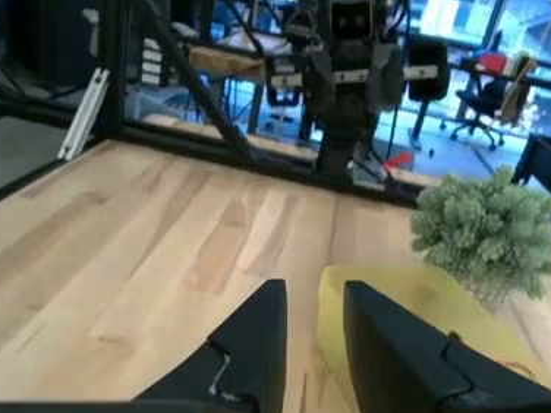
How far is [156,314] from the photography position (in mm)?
410

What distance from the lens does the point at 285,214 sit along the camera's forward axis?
0.638m

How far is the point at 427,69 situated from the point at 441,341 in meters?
0.468

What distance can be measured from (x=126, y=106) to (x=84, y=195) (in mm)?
241

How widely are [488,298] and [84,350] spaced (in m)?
0.373

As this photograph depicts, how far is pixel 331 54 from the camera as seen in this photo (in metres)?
0.503

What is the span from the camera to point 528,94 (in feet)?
13.838

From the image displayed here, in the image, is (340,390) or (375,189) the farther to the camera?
(375,189)

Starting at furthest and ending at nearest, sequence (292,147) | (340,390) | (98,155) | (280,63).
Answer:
1. (292,147)
2. (98,155)
3. (280,63)
4. (340,390)

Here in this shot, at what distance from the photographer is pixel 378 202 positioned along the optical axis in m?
0.739

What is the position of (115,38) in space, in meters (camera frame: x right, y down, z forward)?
(-0.235, -0.246, 0.711)

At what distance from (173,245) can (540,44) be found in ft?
15.619

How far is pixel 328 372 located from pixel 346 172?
0.415 metres

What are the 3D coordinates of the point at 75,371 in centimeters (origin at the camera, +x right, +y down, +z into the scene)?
(-14.3, 11.8, 33.8)

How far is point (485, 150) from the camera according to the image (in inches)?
170.02

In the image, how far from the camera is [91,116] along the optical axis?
70.5 centimetres

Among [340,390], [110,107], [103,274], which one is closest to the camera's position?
[340,390]

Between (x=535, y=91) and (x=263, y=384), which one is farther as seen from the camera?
(x=535, y=91)

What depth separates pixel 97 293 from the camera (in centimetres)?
42.1

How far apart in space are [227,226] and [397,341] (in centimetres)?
50.7

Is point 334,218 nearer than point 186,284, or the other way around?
point 186,284

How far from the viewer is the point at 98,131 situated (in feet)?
2.493

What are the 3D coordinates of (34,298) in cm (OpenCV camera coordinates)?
(-20.3, 7.7, 40.0)
